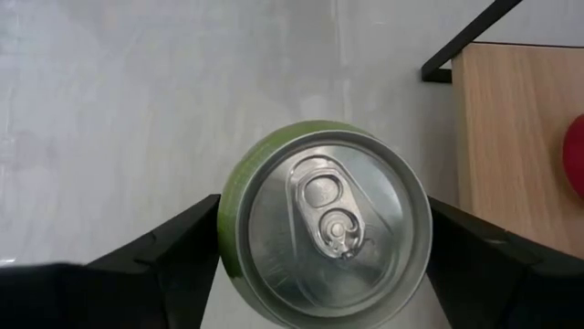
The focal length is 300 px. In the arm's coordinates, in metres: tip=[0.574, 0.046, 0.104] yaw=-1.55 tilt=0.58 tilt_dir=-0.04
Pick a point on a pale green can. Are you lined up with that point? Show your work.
Pale green can: at (324, 224)
Spot straight below the gripper: (320, 215)
Offset right in the picture ~ -0.002 m
Offset up in the picture ~ -0.004 m
Picture right, in the arm's axes = (cos(yaw), sin(yaw)) = (cos(-1.55), sin(-1.55)) = (0.021, -1.000)
Picture up, in the arm's axes = (-sin(yaw), cos(yaw)) = (1.000, 0.021)
Move = offset right * picture right + offset up * picture up = -0.002 * (0.021, -1.000) + (-0.004) * (1.000, 0.021) = (-0.004, 0.002) m
Target = tip + move = (0.574, 0.046) + (-0.004, 0.002) = (0.570, 0.048) m
Distance to move = sqrt((-0.004)**2 + 0.002**2) = 0.004 m
Lined up (within 0.02 m)? 0.004 < 0.02, so yes
